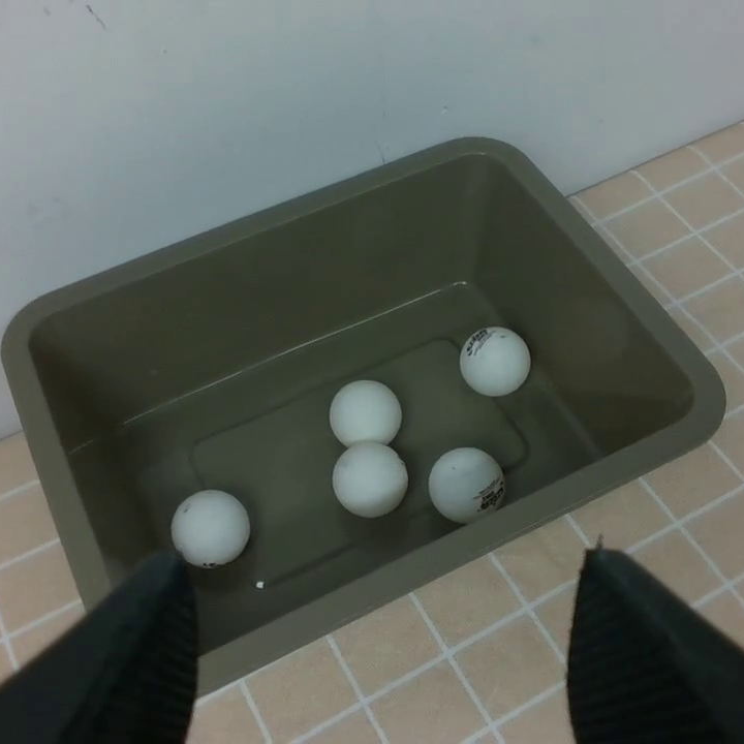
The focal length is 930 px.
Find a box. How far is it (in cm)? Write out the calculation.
Pixel: (688, 413)
Endpoints: (58, 528), (611, 250)
Size in pixels = sqrt((611 - 58)**2 + (528 - 250)**2) = 619 px
Actual size ~ 30.8 cm
Depth = focal length * actual size / size in pixels = 930 * 30.8 / 619 = 46.3 cm
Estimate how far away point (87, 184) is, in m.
0.441
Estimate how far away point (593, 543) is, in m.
0.502
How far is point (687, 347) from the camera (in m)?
0.460
